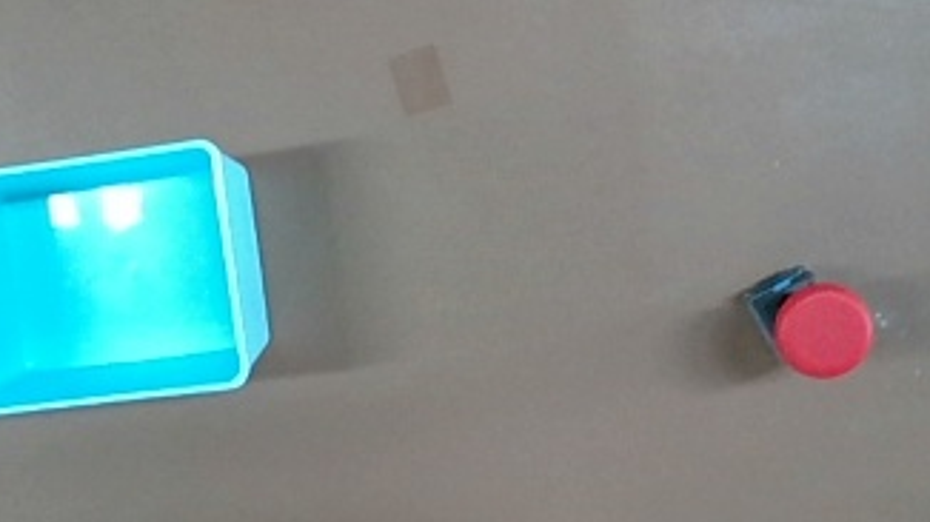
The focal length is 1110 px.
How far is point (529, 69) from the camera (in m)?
0.529
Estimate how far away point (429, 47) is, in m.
0.534
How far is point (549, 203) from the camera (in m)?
0.531
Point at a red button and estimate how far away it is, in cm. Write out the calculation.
Position in the image: (825, 318)
Edges: (774, 330), (874, 330)
Size in pixels = 874 - 774 = 100 px
True size ≈ 3.9 cm
Distance from the camera = focal length * true size / size in pixels = 1110 * 3.9 / 100 = 43.3 cm
